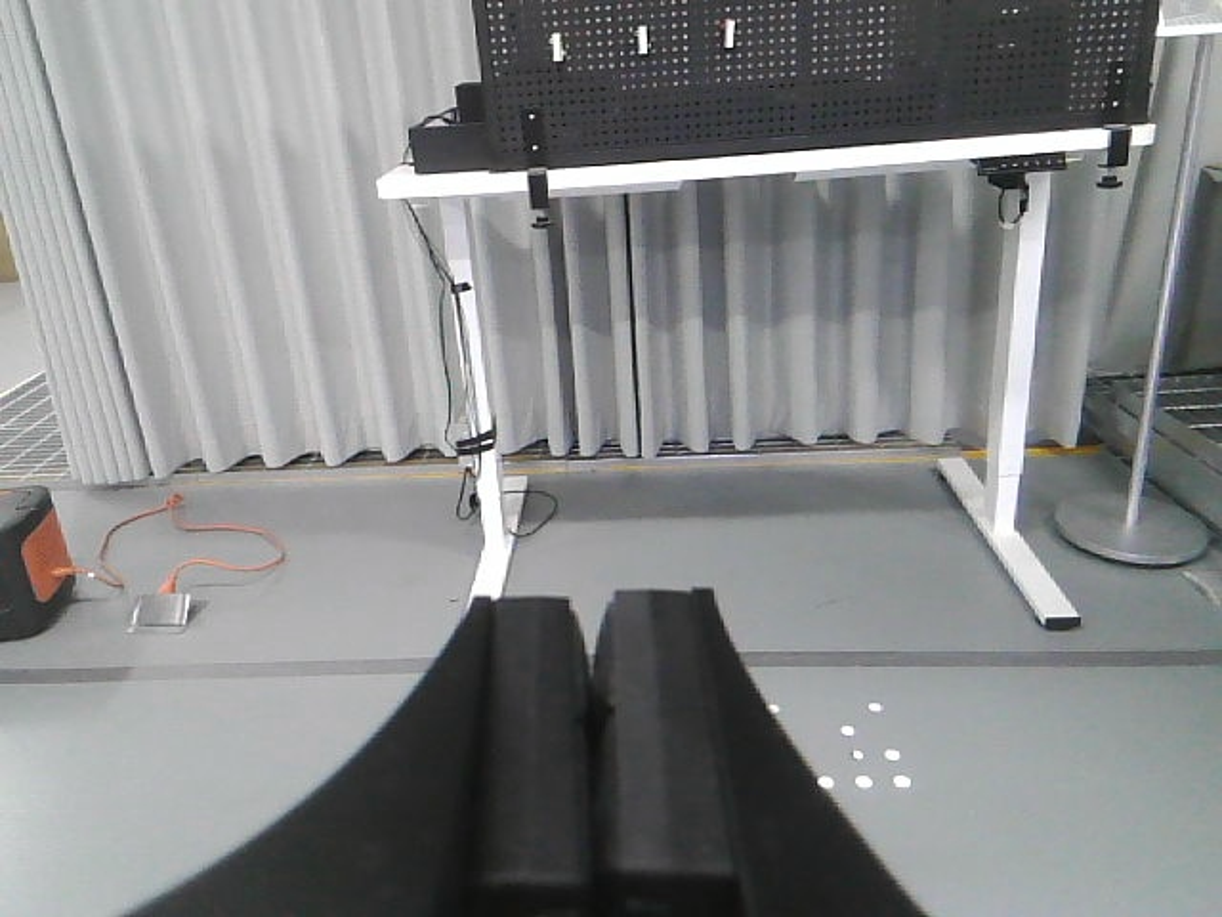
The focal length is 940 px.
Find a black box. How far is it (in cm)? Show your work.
Pixel: (29, 558)
Edges: (37, 486), (37, 635)
Span in the image = 635 - 486 = 149 px
Physical span ~ 29.3 cm
Depth = focal length * physical span / span in the image = 940 * 29.3 / 149 = 184.8 cm
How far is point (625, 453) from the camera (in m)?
2.381
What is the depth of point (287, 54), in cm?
212.6
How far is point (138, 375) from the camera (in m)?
2.381
